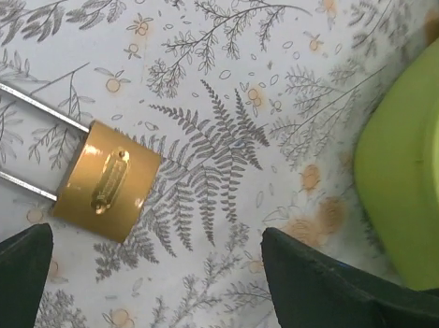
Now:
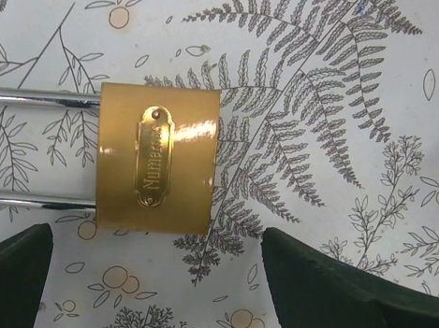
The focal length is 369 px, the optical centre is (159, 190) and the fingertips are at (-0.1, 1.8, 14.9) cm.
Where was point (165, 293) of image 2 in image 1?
[73, 282]
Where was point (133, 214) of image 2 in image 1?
[78, 214]
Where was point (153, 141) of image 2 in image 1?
[114, 170]
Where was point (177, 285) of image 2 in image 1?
[84, 278]
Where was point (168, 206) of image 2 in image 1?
[105, 216]
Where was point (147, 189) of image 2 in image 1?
[98, 199]
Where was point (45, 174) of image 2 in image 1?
[20, 162]
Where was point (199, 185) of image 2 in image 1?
[132, 210]
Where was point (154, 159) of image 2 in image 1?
[111, 182]
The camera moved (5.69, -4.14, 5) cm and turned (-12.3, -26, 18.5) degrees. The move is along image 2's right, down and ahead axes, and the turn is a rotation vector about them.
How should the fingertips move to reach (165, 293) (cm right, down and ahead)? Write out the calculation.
Same point in image 1: (73, 282)
Lens distortion: small
With the camera's turn undone = (73, 282) rotated by (12.3, 26, -18.5) degrees = (262, 196)
Shift in x = 262 - 165 = 97 px
Pixels from centre = 262 - 159 = 103 px
Depth = (focal length * move right - pixels from centre * move ahead) / shift = (369 * 5.69 - 103 * 5) / 97 = (2099.61 - 515) / 97 = 1584.61 / 97 = 16.3 cm
Right of the camera = (x - centre x) * depth / focal length = (165 - 159) * 16.3 / 369 = 0.3 cm
Down from the camera = (y - centre y) * depth / focal length = (293 - 190) * 16.3 / 369 = 4.5 cm
From the fingertips = (right, down, depth) - fingertips = (0.3, 4.5, 16.3) - (-0.1, 1.8, 14.9) = (0.4, 2.7, 1.4) cm
Would closing now pinch that exact spot? no
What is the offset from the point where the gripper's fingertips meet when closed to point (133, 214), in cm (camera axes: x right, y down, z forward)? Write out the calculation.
Same point in image 1: (78, 214)
Lens distortion: small
With the camera's turn undone = (78, 214) rotated by (12.3, 26, -18.5) degrees = (245, 131)
Shift in x = 245 - 133 = 112 px
Pixels from centre = 245 - 159 = 86 px
Depth = (focal length * move right - pixels from centre * move ahead) / shift = (369 * 5.69 - 86 * 5) / 112 = (2099.61 - 430) / 112 = 1669.61 / 112 = 14.9 cm
Right of the camera = (x - centre x) * depth / focal length = (133 - 159) * 14.9 / 369 = -1.0 cm
Down from the camera = (y - centre y) * depth / focal length = (214 - 190) * 14.9 / 369 = 1.0 cm
From the fingertips = (right, down, depth) - fingertips = (-1.0, 1.0, 14.9) - (-0.1, 1.8, 14.9) = (-0.9, -0.8, 0.0) cm
Would closing now pinch that exact spot? maybe
